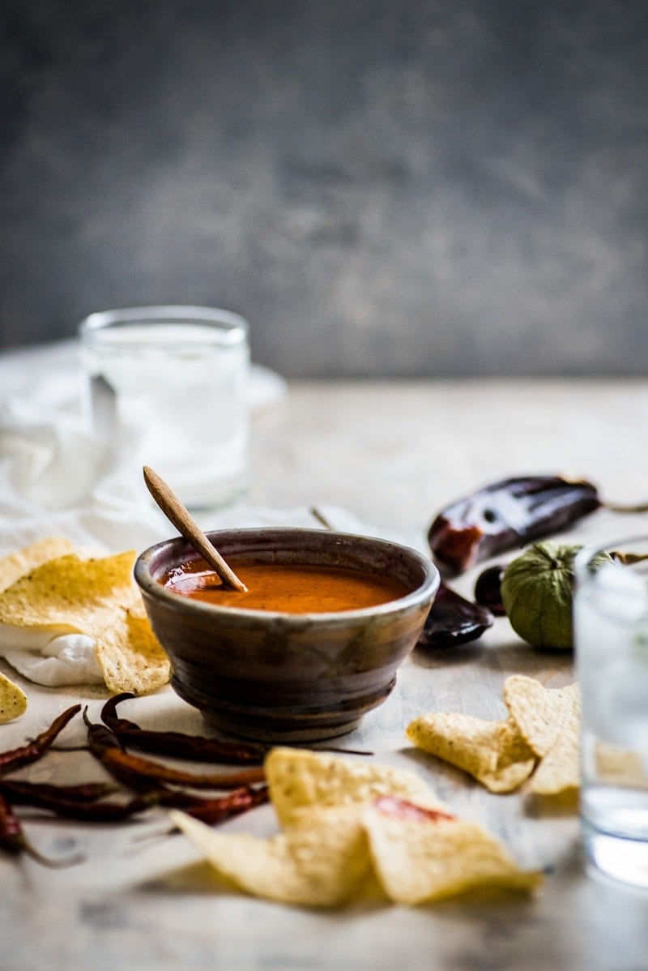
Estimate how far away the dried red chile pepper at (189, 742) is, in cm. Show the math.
Edge pixels: (107, 700), (259, 764)
Real span ~ 5.8 cm
Span in the image = sqrt((259 - 107)**2 + (764 - 700)**2) = 165 px
Focal length ~ 2250 px
Distance = focal length * real span / span in the image = 2250 * 5.8 / 165 = 79.1 cm
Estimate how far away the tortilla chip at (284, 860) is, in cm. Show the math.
Edge pixels: (181, 833), (365, 830)
Real span ~ 5.7 cm
Span in the image = sqrt((365 - 181)**2 + (833 - 830)**2) = 184 px
Distance = focal length * real span / span in the image = 2250 * 5.7 / 184 = 69.7 cm
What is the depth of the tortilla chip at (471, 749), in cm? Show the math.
Edge pixels: (418, 717), (527, 781)
Real span ~ 4.4 cm
Span in the image = sqrt((527 - 418)**2 + (781 - 717)**2) = 126 px
Distance = focal length * real span / span in the image = 2250 * 4.4 / 126 = 78.6 cm
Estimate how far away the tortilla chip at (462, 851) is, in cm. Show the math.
Edge pixels: (375, 874), (538, 874)
Real span ~ 5.1 cm
Span in the image = 538 - 375 = 163 px
Distance = focal length * real span / span in the image = 2250 * 5.1 / 163 = 70.4 cm
